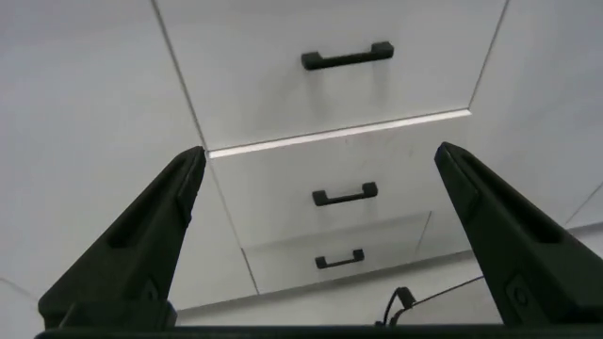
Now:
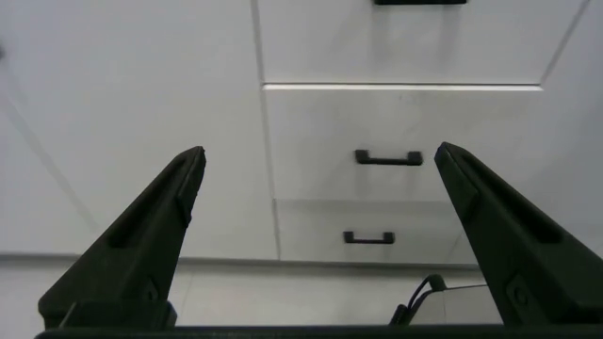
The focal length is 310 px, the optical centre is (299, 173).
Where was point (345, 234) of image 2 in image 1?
[317, 260]
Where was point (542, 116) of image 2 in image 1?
[476, 133]
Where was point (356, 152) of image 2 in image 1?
[313, 194]
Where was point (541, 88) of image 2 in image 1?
[470, 112]
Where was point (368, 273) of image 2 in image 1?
[345, 285]
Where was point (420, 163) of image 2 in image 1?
[376, 194]
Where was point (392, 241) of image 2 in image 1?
[362, 258]
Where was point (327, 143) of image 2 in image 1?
[283, 192]
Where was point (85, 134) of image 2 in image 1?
[23, 230]
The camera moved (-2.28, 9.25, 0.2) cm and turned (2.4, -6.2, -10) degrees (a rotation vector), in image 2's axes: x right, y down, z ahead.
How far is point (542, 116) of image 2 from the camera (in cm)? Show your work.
In image 1: (476, 133)
Lens distortion: small
Corrected for the turn = (476, 133) rotated by (-2.4, 6.2, 10) degrees = (526, 180)
Parallax in y = 180 − 116 = 64 px
Pixels from centre = 180 − 173 = 7 px
Depth = (focal length × move down − pixels from centre × move ahead) / parallax = (310 × 9.25 − 7 × 0.2) / 64 = (2867.5 − 1.4) / 64 = 2866.1 / 64 = 44.8 cm
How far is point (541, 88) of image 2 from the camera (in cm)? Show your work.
In image 1: (470, 112)
Lens distortion: small
Corrected for the turn = (470, 112) rotated by (-2.4, 6.2, 10) degrees = (523, 157)
Parallax in y = 157 − 88 = 69 px
Pixels from centre = 157 − 173 = -16 px
Depth = (focal length × move down − pixels from centre × move ahead) / parallax = (310 × 9.25 − (-16) × 0.2) / 69 = (2867.5 − (-3.2)) / 69 = 2870.7 / 69 = 41.6 cm
